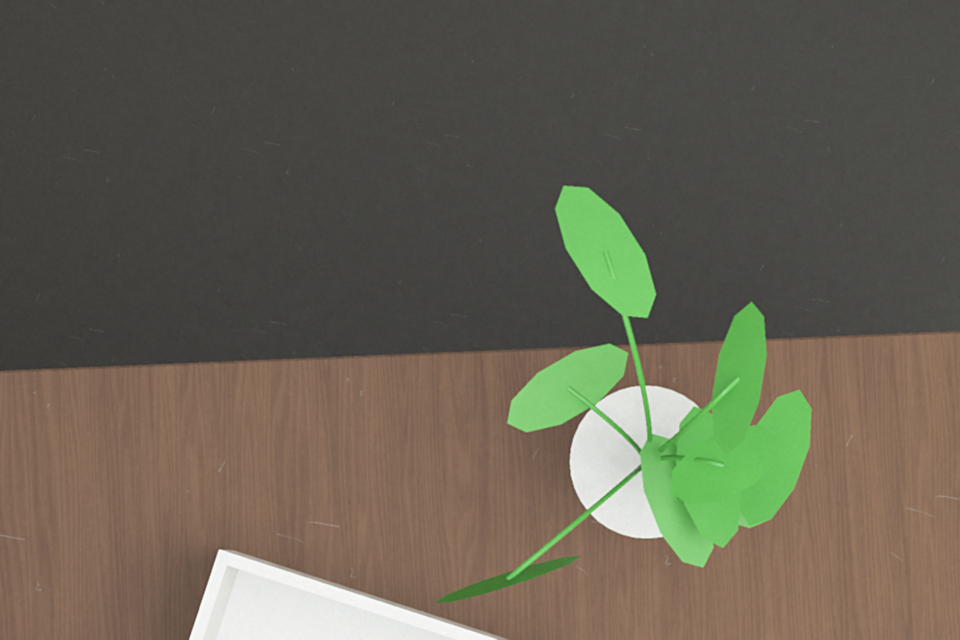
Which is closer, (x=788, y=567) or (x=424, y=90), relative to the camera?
(x=788, y=567)

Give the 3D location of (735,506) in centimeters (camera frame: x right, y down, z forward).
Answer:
(18.8, 13.7, 203.2)

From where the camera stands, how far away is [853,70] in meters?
3.03

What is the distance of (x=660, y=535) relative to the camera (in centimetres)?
216.7

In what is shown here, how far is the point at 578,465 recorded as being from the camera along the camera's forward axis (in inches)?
85.51

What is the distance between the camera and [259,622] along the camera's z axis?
226.6 centimetres

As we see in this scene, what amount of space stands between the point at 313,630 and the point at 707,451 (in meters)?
0.46

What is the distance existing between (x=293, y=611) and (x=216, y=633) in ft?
0.22

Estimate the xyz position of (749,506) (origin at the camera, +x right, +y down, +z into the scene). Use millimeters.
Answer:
(201, 139, 2063)

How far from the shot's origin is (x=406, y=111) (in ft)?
9.95

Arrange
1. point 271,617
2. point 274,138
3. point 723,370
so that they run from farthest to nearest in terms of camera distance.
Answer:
1. point 274,138
2. point 271,617
3. point 723,370

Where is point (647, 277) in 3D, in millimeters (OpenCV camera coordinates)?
(116, -29, 1905)

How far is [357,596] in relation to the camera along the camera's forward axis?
7.059 feet

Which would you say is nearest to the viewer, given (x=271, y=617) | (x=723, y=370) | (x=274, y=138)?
(x=723, y=370)

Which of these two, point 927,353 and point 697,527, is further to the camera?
point 927,353

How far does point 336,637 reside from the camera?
89.18 inches

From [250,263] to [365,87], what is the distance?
231 millimetres

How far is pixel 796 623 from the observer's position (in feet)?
7.44

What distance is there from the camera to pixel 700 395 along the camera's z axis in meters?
2.28

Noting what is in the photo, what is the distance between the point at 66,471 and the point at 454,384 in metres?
0.33

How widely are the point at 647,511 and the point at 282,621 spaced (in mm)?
324

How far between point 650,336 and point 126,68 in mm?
647
